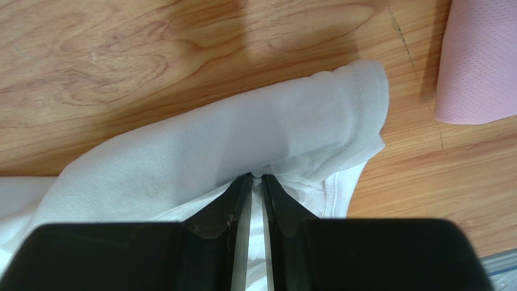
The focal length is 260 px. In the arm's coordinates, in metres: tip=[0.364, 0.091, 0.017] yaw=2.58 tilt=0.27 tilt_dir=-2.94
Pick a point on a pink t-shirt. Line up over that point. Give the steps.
Pink t-shirt: at (479, 60)
Spot straight below the gripper: (253, 171)
Offset right in the picture: about 0.090 m
Offset up in the picture: about 0.067 m
Picture right, in the arm's axes = (cos(yaw), sin(yaw)) = (cos(2.58), sin(2.58)) = (-0.846, 0.533)
Picture up, in the arm's axes = (-sin(yaw), cos(yaw)) = (-0.533, -0.846)
Move = offset right * picture right + offset up * picture up = 0.090 * (-0.846, 0.533) + 0.067 * (-0.533, -0.846) = (-0.112, -0.009) m
Target = tip + move = (0.364, 0.091) + (-0.112, -0.009) = (0.252, 0.082) m
Length of the move = sqrt((-0.112)^2 + (-0.009)^2) = 0.112 m
Lined up already (within 0.02 m)? 0.112 >= 0.02, so no
